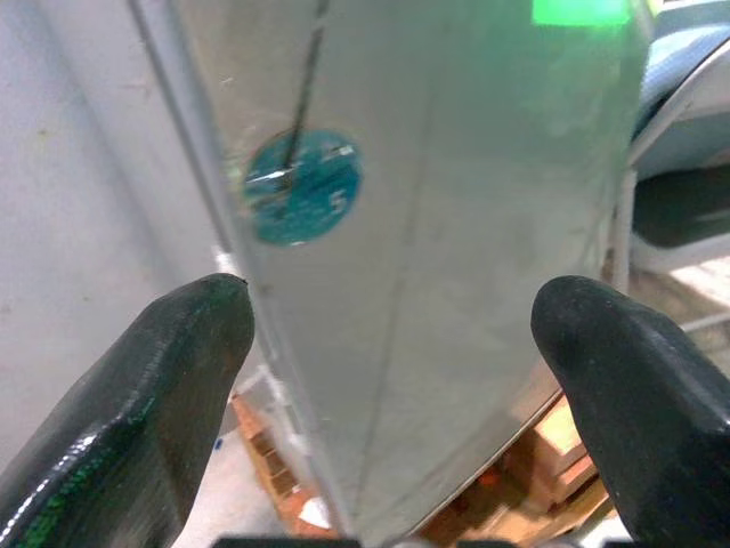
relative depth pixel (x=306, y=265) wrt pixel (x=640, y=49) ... -15 centimeters
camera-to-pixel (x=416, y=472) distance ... 51 centimeters
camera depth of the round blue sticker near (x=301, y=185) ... 26 centimeters
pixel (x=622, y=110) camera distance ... 46 centimeters
